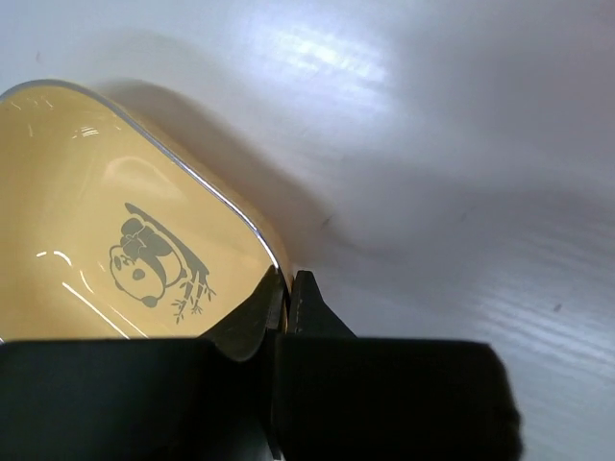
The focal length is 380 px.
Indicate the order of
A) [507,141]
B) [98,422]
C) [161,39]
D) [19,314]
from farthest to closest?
[19,314], [161,39], [507,141], [98,422]

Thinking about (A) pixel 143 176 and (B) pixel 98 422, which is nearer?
(B) pixel 98 422

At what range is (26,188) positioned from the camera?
0.17 m

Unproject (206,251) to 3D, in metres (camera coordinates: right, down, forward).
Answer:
(-0.043, 0.007, 0.162)

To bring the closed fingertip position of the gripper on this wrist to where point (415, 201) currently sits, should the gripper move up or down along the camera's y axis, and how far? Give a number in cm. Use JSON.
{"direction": "up", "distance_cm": 2.9}

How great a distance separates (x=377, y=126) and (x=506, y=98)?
4.2 centimetres

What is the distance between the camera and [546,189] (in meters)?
0.12

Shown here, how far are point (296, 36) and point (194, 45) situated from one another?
4.0cm

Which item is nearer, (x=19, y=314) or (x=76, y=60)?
(x=76, y=60)

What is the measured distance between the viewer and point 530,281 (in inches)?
5.40

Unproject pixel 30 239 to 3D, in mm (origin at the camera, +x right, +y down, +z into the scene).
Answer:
(-134, 3, 180)

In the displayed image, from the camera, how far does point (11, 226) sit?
0.17 m

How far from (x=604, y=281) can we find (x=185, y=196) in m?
0.16

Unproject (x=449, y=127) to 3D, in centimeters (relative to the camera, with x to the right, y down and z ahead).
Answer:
(4.8, -3.6, 12.7)

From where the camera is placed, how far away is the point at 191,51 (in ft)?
0.47

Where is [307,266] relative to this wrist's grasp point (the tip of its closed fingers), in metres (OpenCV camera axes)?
(0.006, -0.003, 0.011)

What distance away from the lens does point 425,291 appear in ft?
0.49

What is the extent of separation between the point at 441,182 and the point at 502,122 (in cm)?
2.7

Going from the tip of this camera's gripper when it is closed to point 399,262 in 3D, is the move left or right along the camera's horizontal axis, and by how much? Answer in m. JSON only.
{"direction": "right", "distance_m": 0.042}

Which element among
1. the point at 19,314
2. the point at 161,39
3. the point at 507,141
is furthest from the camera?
the point at 19,314

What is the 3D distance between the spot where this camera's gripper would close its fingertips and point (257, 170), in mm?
44

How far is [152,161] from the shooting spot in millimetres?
155

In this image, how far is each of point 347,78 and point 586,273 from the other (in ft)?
0.35

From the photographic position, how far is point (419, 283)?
150mm

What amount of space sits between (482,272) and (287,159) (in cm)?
8.5

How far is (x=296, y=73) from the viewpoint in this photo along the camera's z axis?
13.5 centimetres

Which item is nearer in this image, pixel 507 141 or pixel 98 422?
pixel 98 422
